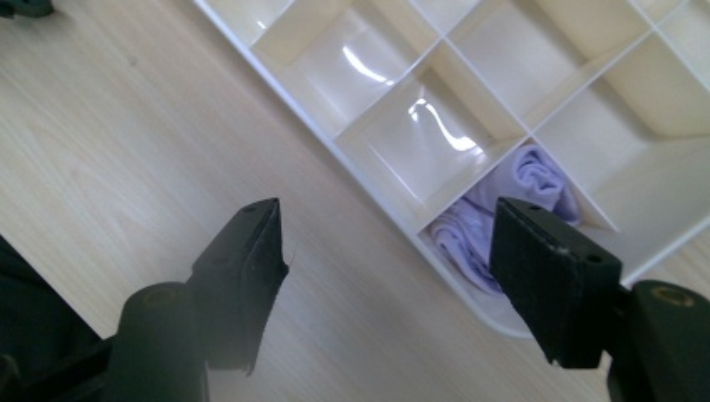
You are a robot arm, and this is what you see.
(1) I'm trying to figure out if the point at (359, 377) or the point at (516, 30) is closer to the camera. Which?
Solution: the point at (516, 30)
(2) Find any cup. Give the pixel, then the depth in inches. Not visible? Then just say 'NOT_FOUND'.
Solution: NOT_FOUND
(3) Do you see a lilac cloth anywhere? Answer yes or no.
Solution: yes
